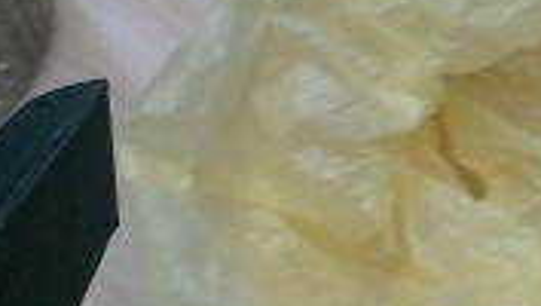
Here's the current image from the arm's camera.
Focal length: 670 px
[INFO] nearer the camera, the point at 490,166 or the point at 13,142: the point at 13,142
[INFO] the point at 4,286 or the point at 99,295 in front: the point at 4,286
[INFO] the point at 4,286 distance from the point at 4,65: 22.8 centimetres
